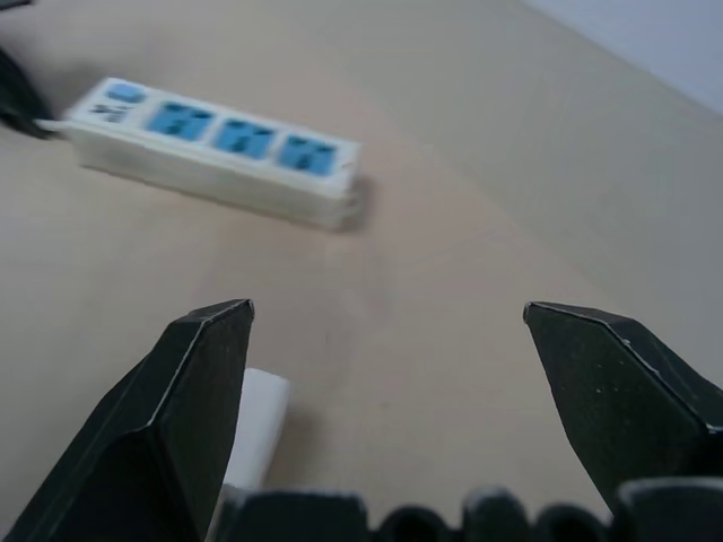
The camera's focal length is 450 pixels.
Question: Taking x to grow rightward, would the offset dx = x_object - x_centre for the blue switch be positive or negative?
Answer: Negative

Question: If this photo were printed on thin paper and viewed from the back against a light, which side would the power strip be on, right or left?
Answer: Right

